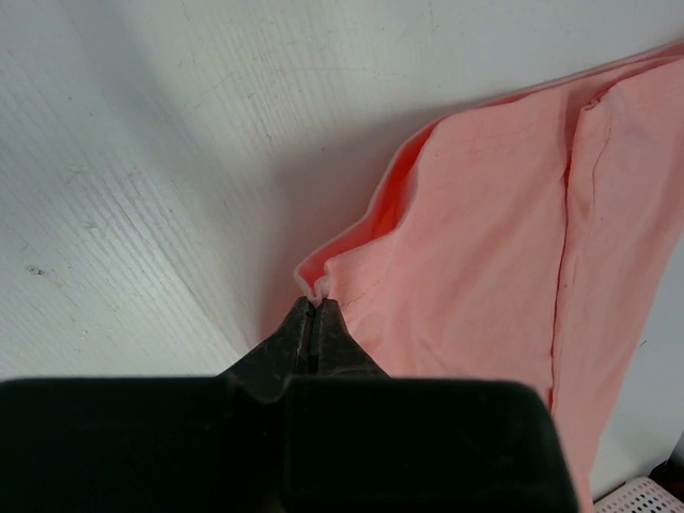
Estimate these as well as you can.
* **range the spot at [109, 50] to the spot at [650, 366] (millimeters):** 584
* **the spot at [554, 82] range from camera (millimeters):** 216
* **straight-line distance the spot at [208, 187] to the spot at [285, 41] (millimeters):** 66
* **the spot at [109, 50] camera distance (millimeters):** 141
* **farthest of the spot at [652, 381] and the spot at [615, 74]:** spot at [652, 381]
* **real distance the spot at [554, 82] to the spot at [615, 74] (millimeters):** 39
